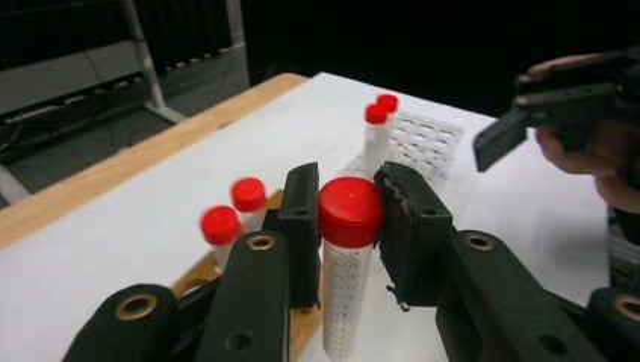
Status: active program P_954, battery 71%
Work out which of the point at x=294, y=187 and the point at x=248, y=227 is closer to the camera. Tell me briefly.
Should be the point at x=294, y=187.
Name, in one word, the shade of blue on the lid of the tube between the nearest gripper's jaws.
Red
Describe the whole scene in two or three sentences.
A black gripper holds a clear, graduated tube with a red cap above a white-topped table with a wooden edge. More red-capped tubes stand on the table, some by a wooden rack and others by a clear plastic rack. At the right, a hand holds another black gripper.
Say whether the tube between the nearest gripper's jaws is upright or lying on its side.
Upright
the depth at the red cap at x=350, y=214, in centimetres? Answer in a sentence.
I'd say 8.9 centimetres.
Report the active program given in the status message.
P_954
